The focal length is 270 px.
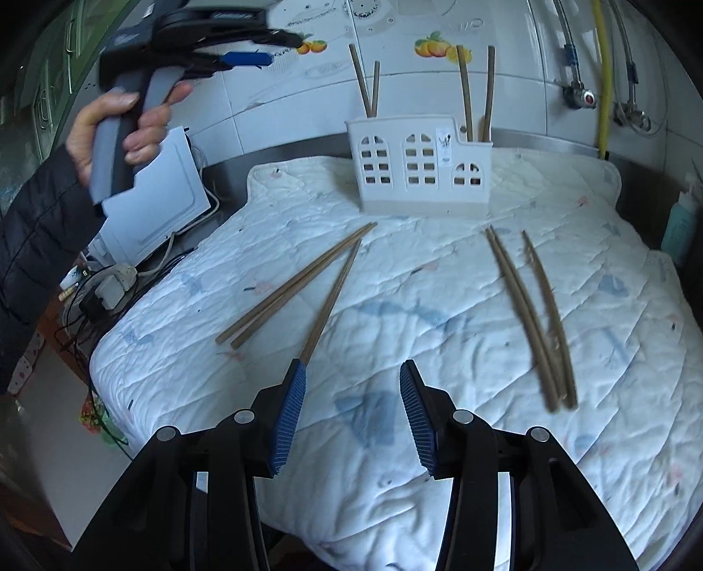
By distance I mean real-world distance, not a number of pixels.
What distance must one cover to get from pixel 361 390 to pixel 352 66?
0.528 meters

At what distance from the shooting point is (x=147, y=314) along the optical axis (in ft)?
0.960

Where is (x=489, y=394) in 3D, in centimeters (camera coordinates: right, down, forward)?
(9.0, 6.2, 15.1)

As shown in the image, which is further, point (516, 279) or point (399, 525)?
point (516, 279)

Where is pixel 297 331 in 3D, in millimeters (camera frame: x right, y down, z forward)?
(-46, 28, 227)

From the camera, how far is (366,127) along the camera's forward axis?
0.987 ft

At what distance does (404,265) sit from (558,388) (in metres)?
0.187

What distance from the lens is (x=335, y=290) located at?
0.256 metres

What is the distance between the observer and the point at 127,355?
23.7 cm

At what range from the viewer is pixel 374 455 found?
0.137 metres

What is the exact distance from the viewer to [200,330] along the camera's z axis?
25.0 centimetres

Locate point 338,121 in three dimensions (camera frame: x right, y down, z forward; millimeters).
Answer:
(-23, -351, 452)

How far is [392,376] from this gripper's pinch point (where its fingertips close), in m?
0.058

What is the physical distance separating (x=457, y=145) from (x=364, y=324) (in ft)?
0.823

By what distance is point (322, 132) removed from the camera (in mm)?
478

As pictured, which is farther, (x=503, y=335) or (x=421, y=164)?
(x=421, y=164)

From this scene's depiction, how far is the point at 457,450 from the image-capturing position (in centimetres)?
6.7

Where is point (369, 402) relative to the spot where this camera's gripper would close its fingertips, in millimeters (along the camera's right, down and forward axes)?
(11, 30, 37)

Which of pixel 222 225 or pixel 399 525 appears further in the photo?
pixel 222 225

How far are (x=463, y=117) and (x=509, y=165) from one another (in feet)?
0.387

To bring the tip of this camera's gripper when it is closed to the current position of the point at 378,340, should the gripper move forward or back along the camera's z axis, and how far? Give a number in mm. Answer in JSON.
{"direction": "forward", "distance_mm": 75}

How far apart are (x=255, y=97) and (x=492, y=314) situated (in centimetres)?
61.8

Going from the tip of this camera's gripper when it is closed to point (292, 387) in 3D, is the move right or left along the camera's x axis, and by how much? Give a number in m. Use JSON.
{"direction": "left", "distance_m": 0.024}

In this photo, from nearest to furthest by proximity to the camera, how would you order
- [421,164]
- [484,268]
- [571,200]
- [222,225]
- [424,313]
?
[424,313], [484,268], [421,164], [571,200], [222,225]

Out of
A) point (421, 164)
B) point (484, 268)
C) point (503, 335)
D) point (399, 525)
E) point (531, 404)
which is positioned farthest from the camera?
point (421, 164)

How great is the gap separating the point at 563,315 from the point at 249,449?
0.801 ft

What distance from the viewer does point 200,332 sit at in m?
0.247
